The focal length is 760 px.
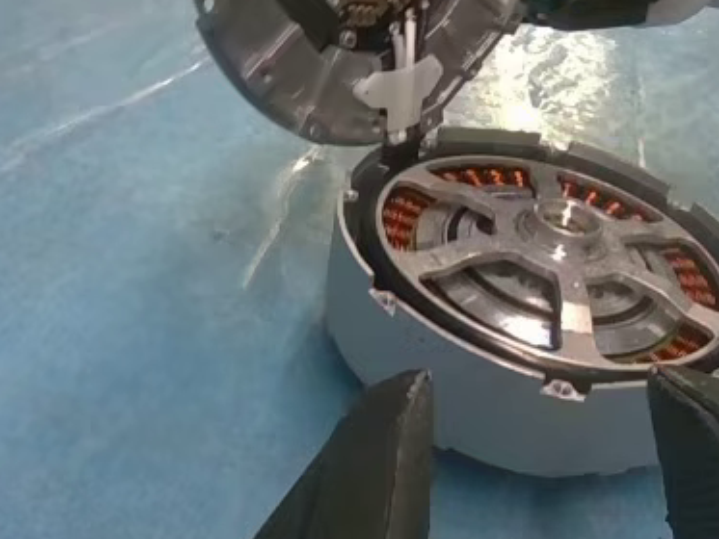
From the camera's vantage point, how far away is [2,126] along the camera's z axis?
0.739ft

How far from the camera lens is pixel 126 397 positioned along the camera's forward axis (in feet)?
0.49

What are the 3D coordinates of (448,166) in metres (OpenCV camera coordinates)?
(0.021, -0.023, 0.173)

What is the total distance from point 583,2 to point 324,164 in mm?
89

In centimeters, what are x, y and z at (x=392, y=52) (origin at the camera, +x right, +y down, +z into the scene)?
(0.7, -4.1, 14.9)

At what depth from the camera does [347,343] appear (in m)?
0.14

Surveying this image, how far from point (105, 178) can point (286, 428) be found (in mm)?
99

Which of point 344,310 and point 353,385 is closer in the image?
point 344,310

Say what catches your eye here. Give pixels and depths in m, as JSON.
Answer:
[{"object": "spoked rotor", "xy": [563, 266], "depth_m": 0.134}]

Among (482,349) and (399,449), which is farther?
(482,349)

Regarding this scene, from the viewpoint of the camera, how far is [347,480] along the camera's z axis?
71 mm

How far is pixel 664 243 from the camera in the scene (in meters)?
0.16

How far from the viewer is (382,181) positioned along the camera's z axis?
155mm

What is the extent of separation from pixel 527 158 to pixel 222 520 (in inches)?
4.34

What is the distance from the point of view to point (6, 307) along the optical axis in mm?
166

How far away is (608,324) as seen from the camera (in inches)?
5.04

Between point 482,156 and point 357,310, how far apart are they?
6.8 cm

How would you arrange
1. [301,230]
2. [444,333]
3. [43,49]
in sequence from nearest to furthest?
[444,333] → [301,230] → [43,49]
